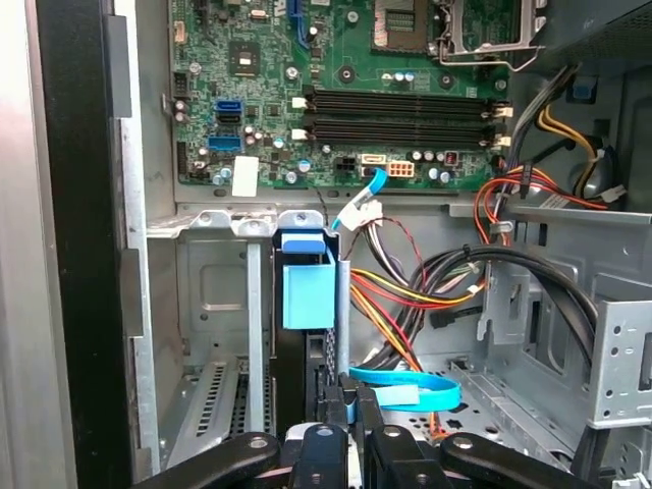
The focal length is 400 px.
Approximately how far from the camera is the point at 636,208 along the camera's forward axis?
31.4 centimetres

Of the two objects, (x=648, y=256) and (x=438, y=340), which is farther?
(x=438, y=340)

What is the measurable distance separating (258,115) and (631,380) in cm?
26.3

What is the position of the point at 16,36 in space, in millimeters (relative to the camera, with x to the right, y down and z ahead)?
(-212, -146, 273)

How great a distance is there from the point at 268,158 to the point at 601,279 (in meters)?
0.220

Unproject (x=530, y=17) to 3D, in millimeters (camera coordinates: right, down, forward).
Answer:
(141, -160, 275)

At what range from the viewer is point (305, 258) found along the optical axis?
163 millimetres

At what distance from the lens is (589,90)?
0.323m

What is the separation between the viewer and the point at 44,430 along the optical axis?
0.314m

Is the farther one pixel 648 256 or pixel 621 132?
pixel 621 132

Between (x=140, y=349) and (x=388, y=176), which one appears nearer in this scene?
(x=140, y=349)

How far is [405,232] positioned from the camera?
0.323 m

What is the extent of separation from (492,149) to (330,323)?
221mm

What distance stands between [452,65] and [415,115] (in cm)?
4.8

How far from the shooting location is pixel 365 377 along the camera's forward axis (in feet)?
0.735

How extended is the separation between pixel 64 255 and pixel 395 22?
0.865 feet

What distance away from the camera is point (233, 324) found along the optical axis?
0.317 meters

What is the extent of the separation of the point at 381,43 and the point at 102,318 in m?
0.256

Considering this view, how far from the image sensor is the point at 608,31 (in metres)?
0.235

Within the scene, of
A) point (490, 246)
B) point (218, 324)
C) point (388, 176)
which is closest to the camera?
point (490, 246)

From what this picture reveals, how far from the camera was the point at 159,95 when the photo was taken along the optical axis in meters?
0.249

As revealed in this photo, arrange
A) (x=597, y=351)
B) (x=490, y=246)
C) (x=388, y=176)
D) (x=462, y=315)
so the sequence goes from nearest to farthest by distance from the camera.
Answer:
(x=597, y=351) → (x=490, y=246) → (x=388, y=176) → (x=462, y=315)

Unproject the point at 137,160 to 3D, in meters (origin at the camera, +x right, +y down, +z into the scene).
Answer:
(-0.064, -0.030, 0.136)
